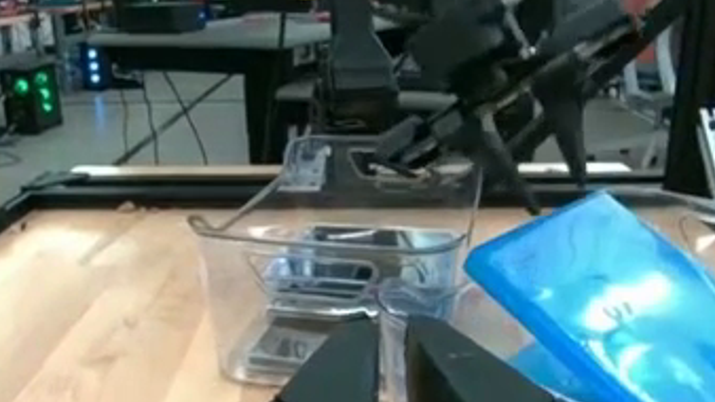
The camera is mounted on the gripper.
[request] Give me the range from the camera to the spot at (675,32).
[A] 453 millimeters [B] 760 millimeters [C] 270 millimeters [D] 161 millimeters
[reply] B
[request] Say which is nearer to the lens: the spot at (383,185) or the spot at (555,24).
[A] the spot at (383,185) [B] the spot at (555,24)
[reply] B
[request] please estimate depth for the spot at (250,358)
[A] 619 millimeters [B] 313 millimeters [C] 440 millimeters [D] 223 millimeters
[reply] C
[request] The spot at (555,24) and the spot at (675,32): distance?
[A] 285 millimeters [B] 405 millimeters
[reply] B
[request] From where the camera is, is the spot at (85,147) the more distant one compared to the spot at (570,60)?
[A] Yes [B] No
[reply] A
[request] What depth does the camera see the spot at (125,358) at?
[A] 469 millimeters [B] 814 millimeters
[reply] A
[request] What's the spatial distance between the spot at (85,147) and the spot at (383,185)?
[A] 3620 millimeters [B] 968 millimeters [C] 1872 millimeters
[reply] A
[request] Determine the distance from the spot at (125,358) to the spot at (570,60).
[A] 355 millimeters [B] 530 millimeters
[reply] A
